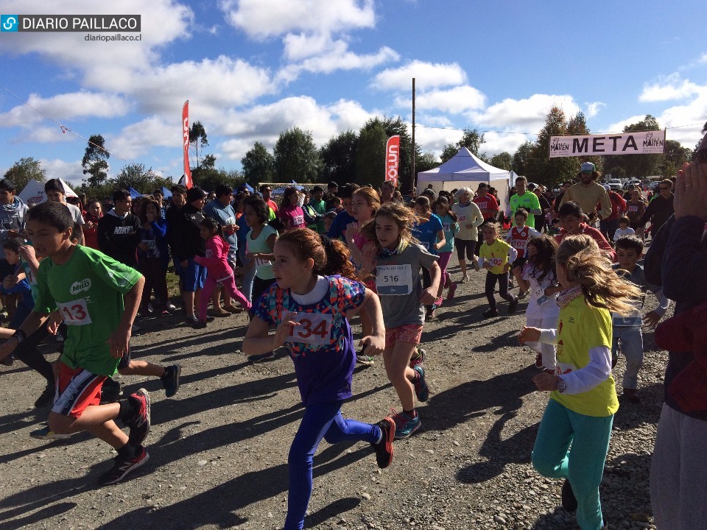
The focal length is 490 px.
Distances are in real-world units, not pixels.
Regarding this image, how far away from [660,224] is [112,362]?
404 inches

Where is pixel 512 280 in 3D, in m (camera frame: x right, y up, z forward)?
(3.36, -0.32, 10.37)

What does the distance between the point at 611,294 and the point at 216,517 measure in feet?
8.48

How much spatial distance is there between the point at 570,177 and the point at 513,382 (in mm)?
35926

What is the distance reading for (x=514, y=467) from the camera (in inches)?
135

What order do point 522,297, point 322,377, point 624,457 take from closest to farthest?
point 322,377 < point 624,457 < point 522,297

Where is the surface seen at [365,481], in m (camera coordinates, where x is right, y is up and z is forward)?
(0.08, -1.45, 3.30)

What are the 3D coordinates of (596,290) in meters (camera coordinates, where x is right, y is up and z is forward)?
(1.24, -0.13, 2.51)

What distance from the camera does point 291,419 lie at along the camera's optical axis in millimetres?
4341

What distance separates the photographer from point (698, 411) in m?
1.65

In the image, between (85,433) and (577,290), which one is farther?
(85,433)

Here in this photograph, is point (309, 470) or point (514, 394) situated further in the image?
point (514, 394)

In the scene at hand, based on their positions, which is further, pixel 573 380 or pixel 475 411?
pixel 475 411

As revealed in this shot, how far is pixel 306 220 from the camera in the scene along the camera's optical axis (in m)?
10.6

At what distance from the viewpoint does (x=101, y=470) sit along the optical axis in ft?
11.6

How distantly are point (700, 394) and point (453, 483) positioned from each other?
1.99 meters

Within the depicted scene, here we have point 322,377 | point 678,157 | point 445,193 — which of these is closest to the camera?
point 322,377

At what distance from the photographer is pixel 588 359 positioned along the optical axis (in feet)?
8.32

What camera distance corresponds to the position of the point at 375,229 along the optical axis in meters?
4.00

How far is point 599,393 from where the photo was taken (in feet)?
8.08

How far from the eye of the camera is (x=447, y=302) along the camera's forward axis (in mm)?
8708

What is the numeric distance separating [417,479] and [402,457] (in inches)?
12.1

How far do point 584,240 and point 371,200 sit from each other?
2.34m
